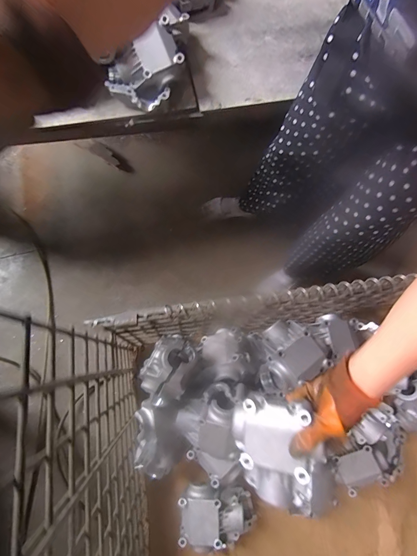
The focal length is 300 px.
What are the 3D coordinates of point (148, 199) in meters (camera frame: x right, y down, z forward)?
(-0.226, -0.294, 1.126)

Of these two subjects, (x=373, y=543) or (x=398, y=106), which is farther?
(x=373, y=543)

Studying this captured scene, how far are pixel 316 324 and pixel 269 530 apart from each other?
52.6cm

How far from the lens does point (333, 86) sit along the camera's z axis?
519 millimetres

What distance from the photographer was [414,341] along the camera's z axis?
0.336 metres

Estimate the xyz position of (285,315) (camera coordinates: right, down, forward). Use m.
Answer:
(0.180, 0.087, 0.700)

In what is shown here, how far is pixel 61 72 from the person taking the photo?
15.9 cm

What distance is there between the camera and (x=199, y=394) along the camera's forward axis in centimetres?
66.8

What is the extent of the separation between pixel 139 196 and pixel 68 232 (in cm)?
28.2

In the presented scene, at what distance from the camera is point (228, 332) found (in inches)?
28.25

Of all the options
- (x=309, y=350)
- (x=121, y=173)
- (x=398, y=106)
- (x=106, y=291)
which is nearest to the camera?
(x=398, y=106)

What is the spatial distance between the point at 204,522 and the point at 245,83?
105.0 centimetres

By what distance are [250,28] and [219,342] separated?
837 mm

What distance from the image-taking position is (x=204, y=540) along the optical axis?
675 millimetres

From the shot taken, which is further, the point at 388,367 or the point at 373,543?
the point at 373,543

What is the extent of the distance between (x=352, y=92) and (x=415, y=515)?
100.2 cm

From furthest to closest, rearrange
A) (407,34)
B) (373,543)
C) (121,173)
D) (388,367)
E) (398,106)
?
(121,173), (373,543), (398,106), (388,367), (407,34)

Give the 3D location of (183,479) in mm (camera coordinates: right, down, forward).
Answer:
(-63, 517, 769)

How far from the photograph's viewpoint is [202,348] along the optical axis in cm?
71.6

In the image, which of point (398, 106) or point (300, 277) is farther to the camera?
point (300, 277)

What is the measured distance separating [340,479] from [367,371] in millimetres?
544

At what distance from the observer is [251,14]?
0.830 m

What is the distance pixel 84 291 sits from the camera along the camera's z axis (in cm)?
102.0
